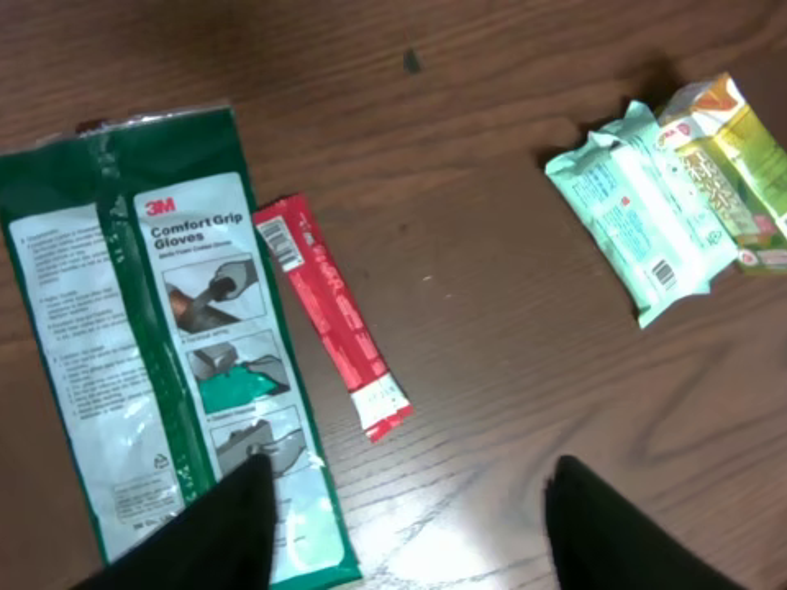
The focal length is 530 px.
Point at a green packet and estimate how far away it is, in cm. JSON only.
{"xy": [125, 199], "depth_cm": 30.2}
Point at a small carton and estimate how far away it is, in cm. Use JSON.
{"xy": [781, 220], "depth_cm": 32.1}
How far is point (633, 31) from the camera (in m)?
0.364
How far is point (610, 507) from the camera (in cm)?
7.3
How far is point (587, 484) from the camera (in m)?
0.080
